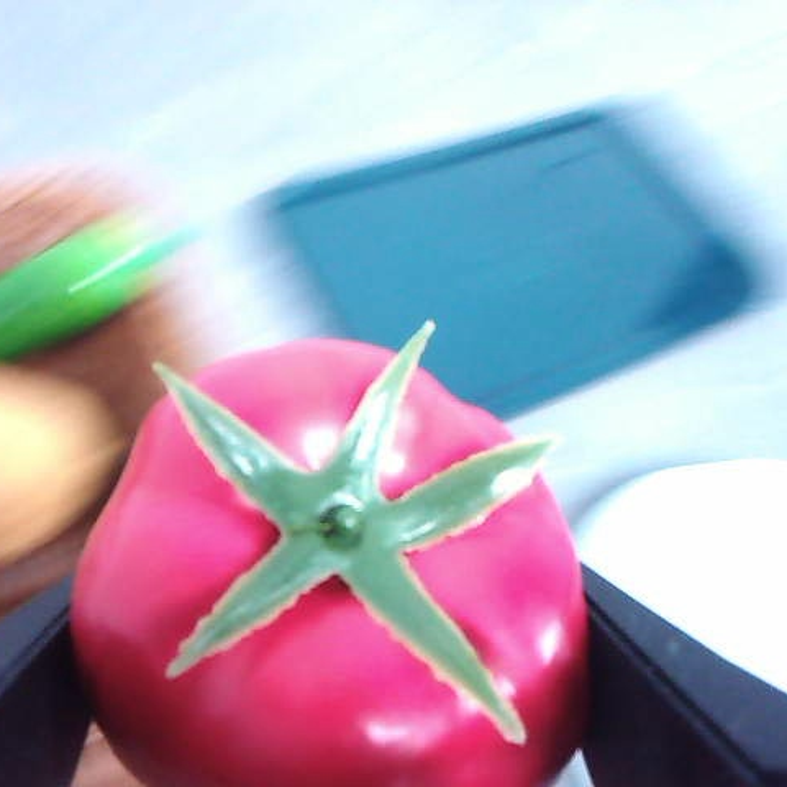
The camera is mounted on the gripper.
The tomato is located thirty-two millimetres from the end effector's fingertips.
